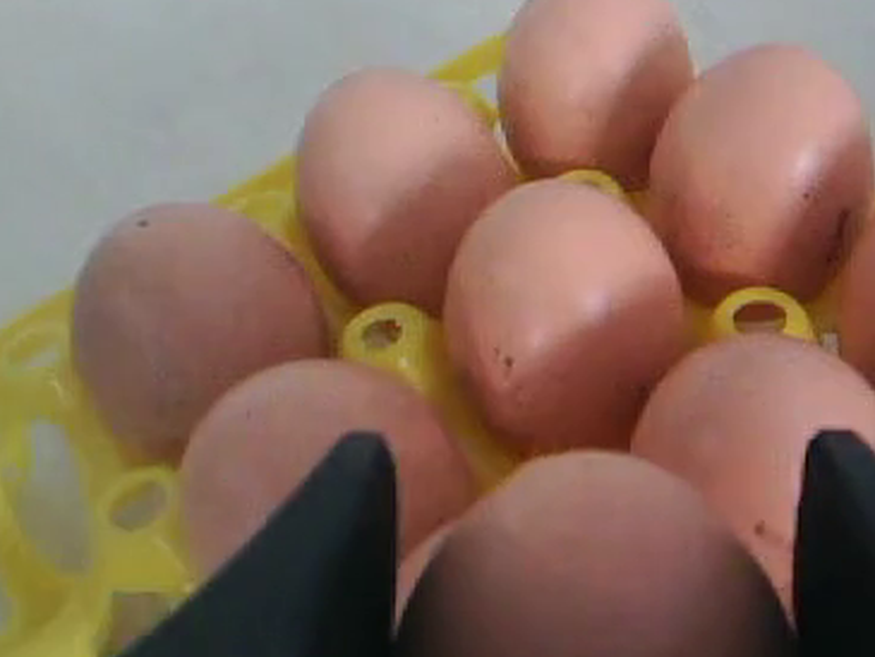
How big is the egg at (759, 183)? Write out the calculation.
Real size ≈ 4.4 cm
Opposite edges: (753, 50), (764, 284)
Apparent size = √((764 - 753)² + (284 - 50)²) = 234 px
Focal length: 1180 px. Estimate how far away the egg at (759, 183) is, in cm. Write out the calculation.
Depth = focal length × real size / apparent size = 1180 × 4.4 / 234 = 22.2 cm
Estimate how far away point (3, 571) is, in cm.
22.7
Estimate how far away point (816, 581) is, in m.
0.107
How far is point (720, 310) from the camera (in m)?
0.210
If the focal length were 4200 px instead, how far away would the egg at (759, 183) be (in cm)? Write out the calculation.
Depth = focal length × real size / apparent size = 4200 × 4.4 / 234 = 79.0 cm
